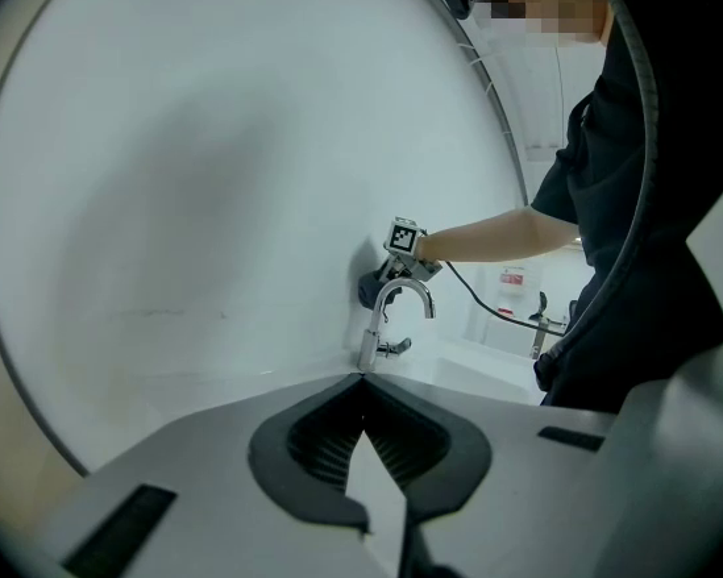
In the real scene, the surface at [499, 128] and the surface at [356, 224] are separated by 235 centimeters, point to point.
Of the surface at [256, 348] and the surface at [499, 128], the one farther from the camera is the surface at [499, 128].
In terms of distance to the camera, between the surface at [241, 250] and the surface at [530, 395] the larger belongs to the surface at [530, 395].
Behind the surface at [228, 244], at a greater camera distance, sits the surface at [410, 212], by 32 centimeters.
Going straight from the surface at [228, 244] to the surface at [256, 348] covers 21 centimeters.
The surface at [356, 224] appears at a camera distance of 50 centimeters.
